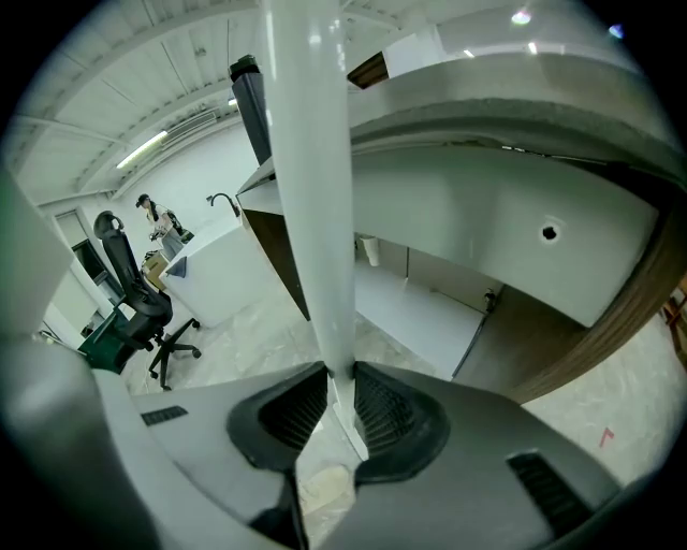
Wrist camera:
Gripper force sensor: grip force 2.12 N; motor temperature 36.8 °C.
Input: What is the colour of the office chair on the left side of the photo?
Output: Black
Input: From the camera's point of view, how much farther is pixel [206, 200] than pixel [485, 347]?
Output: About 2.411 m
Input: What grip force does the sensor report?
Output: The sensor reports a grip force of 2.12 N.
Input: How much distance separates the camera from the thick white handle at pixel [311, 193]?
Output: About 0.045 m
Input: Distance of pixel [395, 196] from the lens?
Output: About 0.073 m
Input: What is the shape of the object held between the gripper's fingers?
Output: It is a long, straight cylinder.
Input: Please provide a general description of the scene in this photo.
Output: The photo is a wide, fisheye view of an indoor room, with a gripper in the foreground closed around a pale vertical pole. An office chair and a person stand to the left near a light-coloured counter, and a large piece of furniture with a curved edge fills the right side. The ceiling has beams and bright lights.
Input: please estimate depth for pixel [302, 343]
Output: About 0.853 m
